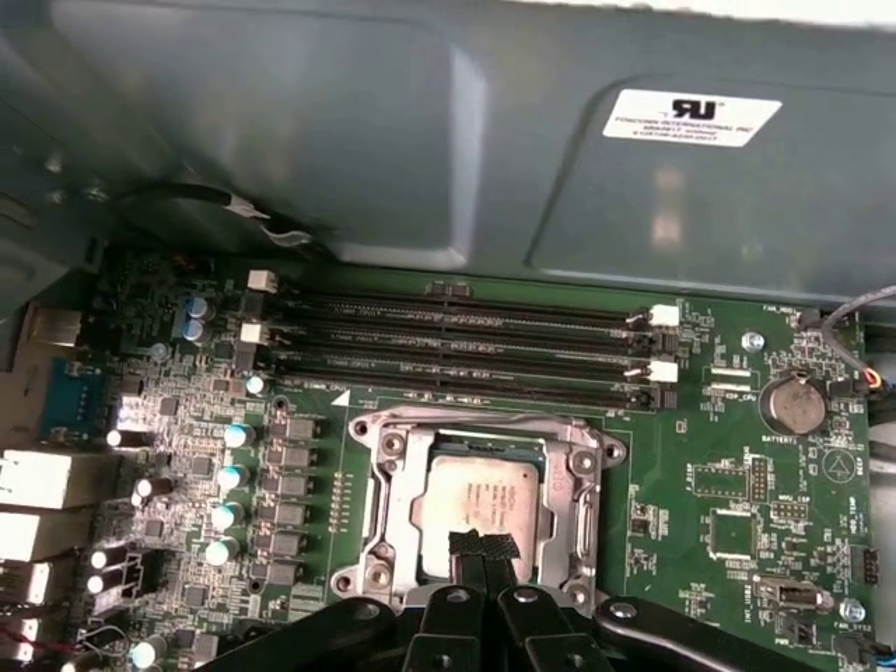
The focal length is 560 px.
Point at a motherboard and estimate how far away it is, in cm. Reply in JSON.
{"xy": [310, 420], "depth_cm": 20.3}
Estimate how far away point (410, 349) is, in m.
0.21
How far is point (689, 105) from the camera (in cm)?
10.6
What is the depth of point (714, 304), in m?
0.22
